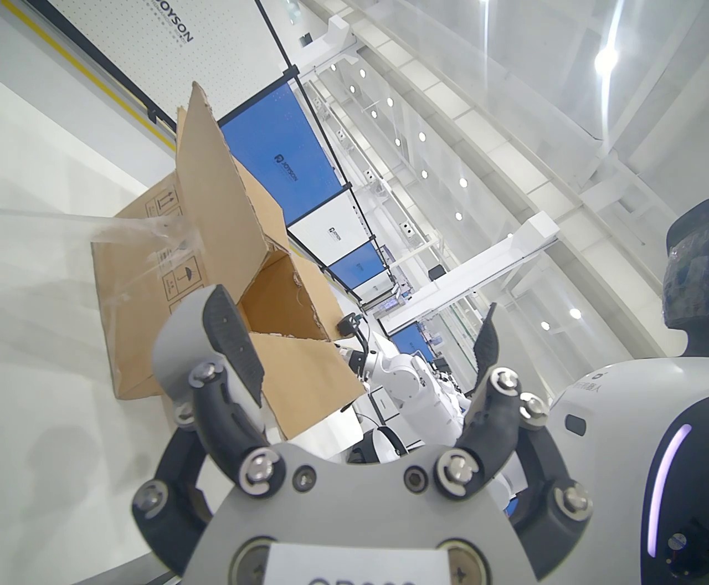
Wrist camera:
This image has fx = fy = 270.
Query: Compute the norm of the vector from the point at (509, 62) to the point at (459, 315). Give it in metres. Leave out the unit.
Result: 5.38
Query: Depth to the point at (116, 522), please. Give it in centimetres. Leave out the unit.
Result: 22
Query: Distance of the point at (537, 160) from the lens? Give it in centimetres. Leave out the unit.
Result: 464
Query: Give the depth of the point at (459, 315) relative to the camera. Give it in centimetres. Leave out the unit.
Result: 711
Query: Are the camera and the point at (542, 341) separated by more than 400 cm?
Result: yes
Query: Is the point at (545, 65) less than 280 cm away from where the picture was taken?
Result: no
